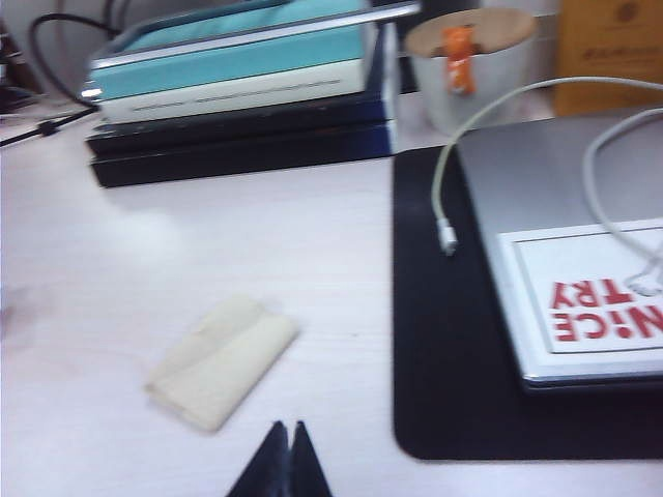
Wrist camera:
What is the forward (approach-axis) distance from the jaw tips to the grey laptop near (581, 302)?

11.7 cm

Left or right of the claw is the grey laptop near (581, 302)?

Right

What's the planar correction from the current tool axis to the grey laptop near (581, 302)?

Right: 12.2 cm, down: 5.8 cm

